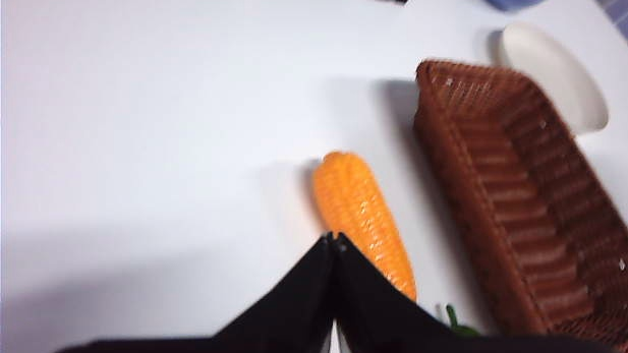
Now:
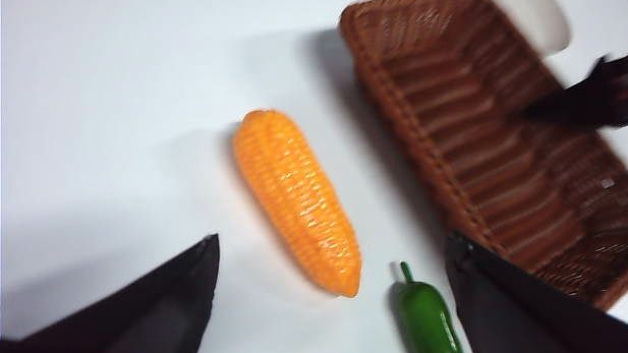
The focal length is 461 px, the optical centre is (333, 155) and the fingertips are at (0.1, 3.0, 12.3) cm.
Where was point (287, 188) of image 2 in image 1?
[360, 222]
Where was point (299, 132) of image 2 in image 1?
[372, 174]
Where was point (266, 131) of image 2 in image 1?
[346, 171]
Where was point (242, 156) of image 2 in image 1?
[322, 189]
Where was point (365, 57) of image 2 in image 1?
[438, 107]
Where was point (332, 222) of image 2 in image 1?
[396, 258]
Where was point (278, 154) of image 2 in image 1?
[355, 191]
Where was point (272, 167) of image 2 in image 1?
[349, 202]
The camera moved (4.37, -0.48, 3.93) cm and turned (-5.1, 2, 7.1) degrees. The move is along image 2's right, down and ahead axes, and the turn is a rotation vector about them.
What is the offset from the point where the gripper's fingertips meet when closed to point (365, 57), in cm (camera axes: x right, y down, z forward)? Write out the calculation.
In image 1: (438, 107)
Lens distortion: small
Without the rotation = (438, 107) rotated by (5.1, -2, -7.1) degrees = (413, 54)
Parallax in x = 413 − 365 = 48 px
Pixels from centre = 413 − 333 = 80 px
Depth = (focal length × move right − pixels from centre × move ahead) ÷ parallax = (461 × 4.37 − 80 × 3.93) ÷ 48 = (2014.57 − 314.4) ÷ 48 = 1700.17 ÷ 48 = 35.4 cm
Right of the camera = (x − centre x) × depth ÷ focal length = (365 − 333) × 35.4 ÷ 461 = 2.5 cm
Down from the camera = (y − centre y) × depth ÷ focal length = (57 − 155) × 35.4 ÷ 461 = -7.5 cm
From the fingertips = (right, down, depth) − fingertips = (2.5, -7.5, 35.4) − (0.1, 3.0, 12.3) = (2.4, -10.5, 23.1) cm
Would the fingertips close on that exact spot? no
